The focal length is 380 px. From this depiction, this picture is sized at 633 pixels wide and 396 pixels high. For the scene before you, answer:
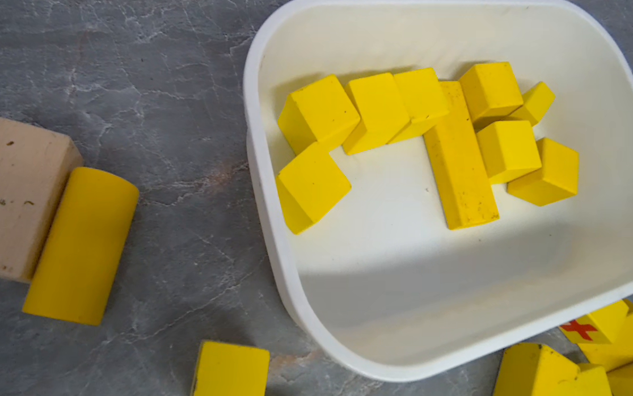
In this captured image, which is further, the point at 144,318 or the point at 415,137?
the point at 415,137

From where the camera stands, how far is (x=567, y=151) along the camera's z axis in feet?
0.856

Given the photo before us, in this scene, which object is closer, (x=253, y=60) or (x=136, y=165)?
(x=253, y=60)

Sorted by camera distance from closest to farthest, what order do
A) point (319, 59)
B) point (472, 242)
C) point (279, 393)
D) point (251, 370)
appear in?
point (251, 370) → point (279, 393) → point (319, 59) → point (472, 242)

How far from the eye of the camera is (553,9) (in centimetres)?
24.5

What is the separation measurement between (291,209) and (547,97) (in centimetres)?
19.6

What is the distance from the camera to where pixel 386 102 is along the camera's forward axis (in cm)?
22.3

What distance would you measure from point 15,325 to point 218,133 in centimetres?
13.0

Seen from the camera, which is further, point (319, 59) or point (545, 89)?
point (545, 89)

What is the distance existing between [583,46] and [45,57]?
316mm

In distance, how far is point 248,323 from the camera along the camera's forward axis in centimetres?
19.4

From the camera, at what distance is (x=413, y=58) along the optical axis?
0.242 metres

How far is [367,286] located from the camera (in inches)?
8.76

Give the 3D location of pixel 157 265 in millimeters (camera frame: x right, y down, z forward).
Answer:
(-80, 32, 186)

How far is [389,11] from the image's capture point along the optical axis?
0.201 metres

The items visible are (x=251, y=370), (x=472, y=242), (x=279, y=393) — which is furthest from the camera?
(x=472, y=242)

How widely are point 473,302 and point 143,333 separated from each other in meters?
0.191

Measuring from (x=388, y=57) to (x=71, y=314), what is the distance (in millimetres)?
204

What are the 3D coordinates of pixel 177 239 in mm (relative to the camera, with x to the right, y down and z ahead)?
(-72, 21, 194)

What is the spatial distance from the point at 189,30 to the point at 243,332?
0.165 meters

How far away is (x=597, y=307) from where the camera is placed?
0.186m

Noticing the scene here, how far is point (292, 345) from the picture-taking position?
0.652 feet

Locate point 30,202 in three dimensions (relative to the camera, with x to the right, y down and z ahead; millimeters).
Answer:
(-116, 2, 150)
